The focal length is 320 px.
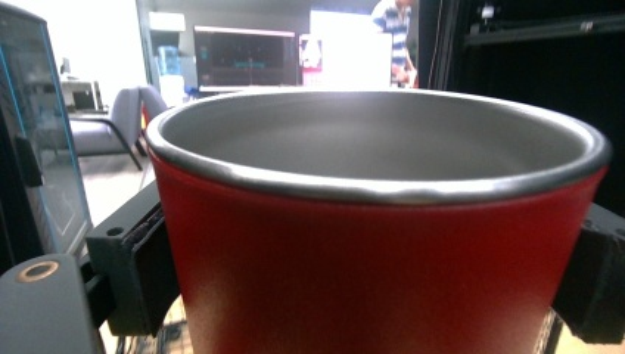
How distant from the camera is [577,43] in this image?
1.098 m

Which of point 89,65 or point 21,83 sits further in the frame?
point 89,65

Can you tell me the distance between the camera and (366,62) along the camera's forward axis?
6.668ft

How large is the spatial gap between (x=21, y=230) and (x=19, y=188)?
0.146 m

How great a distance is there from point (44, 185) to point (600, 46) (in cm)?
208.9

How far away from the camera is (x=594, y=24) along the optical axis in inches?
35.76

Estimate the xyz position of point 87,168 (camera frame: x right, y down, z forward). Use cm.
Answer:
(-208.8, -7.8, 294.7)

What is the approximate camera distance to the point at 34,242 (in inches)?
44.01

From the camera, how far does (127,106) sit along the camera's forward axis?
2.829 meters

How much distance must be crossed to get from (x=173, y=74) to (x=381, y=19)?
9.198 feet

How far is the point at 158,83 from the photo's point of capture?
12.709 feet

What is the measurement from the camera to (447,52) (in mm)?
1373

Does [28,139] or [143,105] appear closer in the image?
[28,139]

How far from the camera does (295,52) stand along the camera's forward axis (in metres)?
2.000

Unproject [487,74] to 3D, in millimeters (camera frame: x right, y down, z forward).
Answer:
(767, -452, 1398)

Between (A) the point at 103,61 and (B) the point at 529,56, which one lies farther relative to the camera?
(A) the point at 103,61

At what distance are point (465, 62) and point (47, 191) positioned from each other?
6.048 feet
